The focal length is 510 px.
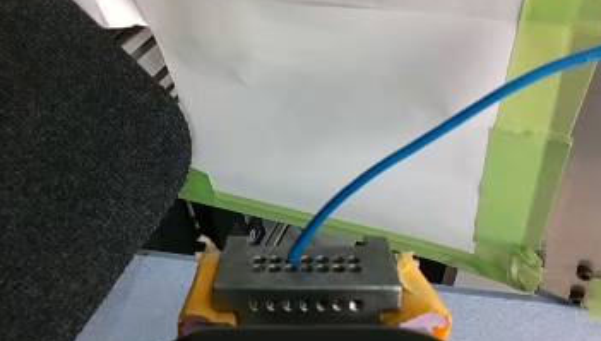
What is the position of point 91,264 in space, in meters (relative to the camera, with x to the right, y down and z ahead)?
(-0.151, 0.068, 0.370)

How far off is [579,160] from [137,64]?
32.3cm

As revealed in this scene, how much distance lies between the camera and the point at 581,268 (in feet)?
1.144

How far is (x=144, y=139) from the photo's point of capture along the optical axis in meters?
0.413

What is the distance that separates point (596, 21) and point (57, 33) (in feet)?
1.132

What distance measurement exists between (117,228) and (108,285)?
0.042 metres

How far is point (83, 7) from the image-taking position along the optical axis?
0.400 metres

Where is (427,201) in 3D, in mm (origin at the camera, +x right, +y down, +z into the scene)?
(91, 22, 371)

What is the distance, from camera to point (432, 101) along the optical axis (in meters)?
0.309

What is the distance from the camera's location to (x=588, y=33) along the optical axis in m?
0.244

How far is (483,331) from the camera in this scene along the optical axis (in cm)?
41.6

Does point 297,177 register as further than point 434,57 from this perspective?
Yes

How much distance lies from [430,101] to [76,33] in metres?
0.266

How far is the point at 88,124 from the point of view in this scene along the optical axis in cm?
38.4

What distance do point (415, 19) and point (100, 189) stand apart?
251 millimetres

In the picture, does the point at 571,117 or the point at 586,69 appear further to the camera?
the point at 571,117

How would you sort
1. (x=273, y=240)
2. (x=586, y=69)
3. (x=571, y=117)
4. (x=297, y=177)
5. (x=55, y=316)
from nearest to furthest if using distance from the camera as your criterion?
(x=586, y=69)
(x=571, y=117)
(x=55, y=316)
(x=297, y=177)
(x=273, y=240)

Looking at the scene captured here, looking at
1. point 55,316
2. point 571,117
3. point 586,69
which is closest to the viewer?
point 586,69

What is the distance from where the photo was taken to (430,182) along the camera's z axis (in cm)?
35.5

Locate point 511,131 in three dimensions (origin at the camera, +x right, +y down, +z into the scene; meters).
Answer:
(0.120, -0.022, 0.298)

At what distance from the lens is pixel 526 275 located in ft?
1.212

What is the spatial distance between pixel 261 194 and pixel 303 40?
174 millimetres

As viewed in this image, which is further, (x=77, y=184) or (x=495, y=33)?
(x=77, y=184)
